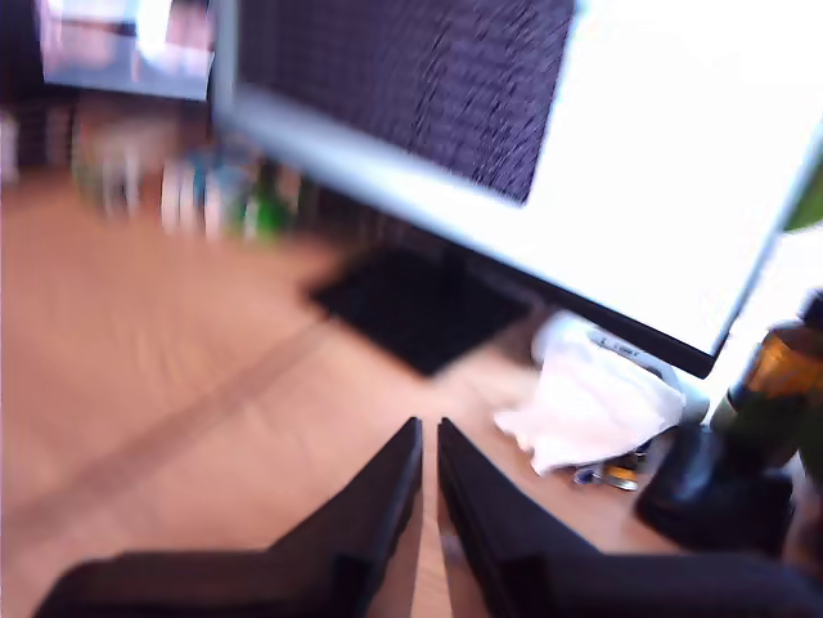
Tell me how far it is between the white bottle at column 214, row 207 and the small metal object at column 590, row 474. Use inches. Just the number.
19.7
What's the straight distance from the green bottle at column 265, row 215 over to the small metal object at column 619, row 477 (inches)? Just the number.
19.2
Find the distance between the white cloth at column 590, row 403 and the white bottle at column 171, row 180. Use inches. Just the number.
21.1
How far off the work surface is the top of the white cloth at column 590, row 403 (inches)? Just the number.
2.5
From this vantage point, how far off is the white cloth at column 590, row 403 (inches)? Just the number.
17.9
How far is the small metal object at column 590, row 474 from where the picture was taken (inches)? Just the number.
17.3
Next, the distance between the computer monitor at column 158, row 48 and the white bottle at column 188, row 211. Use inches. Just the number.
7.5
